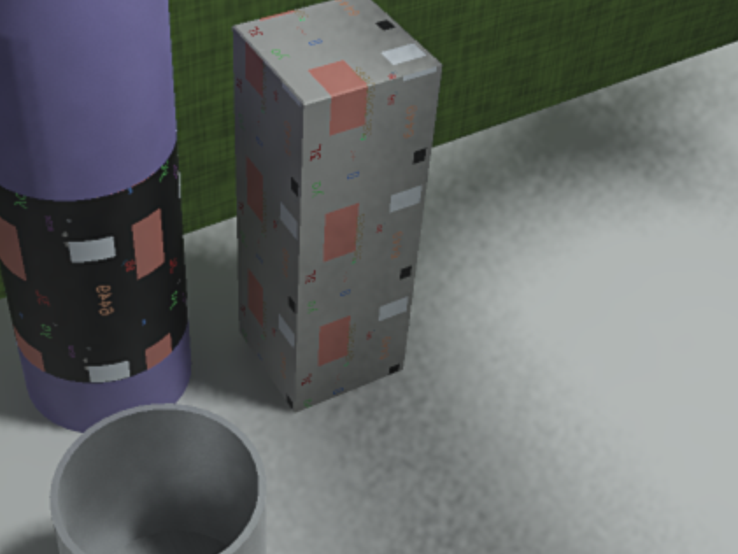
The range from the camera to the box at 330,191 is 0.496 metres.
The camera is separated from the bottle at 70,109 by 0.434 metres.
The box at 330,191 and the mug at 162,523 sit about 0.173 metres from each other.
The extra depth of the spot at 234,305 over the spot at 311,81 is 0.177 metres.
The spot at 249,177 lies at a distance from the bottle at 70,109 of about 0.119 metres.
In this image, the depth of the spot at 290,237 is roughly 0.515 metres.
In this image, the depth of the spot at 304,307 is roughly 0.538 metres.
